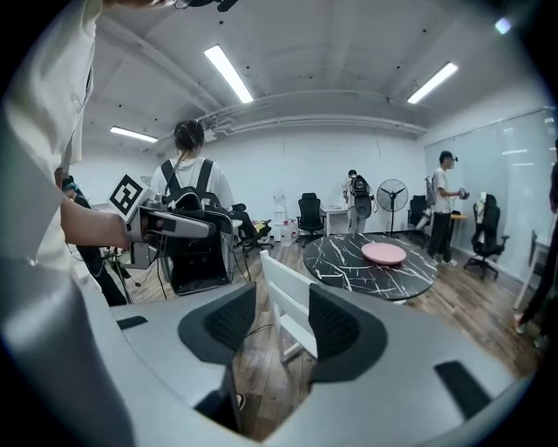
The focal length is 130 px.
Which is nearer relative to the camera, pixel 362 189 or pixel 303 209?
pixel 362 189

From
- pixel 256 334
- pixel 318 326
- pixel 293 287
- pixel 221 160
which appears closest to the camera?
pixel 318 326

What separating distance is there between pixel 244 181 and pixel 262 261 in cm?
308.4

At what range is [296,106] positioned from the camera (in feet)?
8.19

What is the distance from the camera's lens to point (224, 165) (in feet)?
10.71

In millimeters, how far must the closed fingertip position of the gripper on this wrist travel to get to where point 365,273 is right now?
592

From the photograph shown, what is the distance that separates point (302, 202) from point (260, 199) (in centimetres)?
105.7

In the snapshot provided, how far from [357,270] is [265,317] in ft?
3.22

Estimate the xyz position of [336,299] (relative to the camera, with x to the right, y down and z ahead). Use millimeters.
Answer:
(32, 44, 65)

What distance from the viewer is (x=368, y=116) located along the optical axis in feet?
7.07

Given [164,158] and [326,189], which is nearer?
[326,189]

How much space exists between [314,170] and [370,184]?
142.3cm

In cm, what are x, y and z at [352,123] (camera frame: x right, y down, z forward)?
(160.1, -216.2, 233.6)

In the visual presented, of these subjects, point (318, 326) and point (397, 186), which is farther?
point (397, 186)

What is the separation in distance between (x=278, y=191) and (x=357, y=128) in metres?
2.55

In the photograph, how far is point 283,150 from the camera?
9.753ft

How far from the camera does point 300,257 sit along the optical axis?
2.24 metres

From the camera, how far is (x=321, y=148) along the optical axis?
2.83 m

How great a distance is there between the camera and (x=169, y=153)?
3.46m

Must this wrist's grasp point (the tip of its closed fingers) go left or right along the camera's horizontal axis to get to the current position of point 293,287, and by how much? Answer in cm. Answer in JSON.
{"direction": "right", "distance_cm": 4.5}

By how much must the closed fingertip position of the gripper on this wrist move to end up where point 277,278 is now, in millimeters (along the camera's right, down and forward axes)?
(-3, 150, 337)

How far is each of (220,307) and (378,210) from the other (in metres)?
3.72

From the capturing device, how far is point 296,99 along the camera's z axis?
7.713 feet

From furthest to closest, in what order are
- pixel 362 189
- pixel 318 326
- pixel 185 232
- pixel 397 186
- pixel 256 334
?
pixel 397 186 > pixel 362 189 > pixel 256 334 > pixel 185 232 > pixel 318 326

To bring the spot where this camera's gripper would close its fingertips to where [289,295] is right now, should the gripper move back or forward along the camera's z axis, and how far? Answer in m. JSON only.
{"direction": "forward", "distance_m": 0.292}

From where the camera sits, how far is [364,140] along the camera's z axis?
8.611 feet

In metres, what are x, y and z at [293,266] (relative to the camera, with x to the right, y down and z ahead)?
(0.199, 0.706, 1.977)
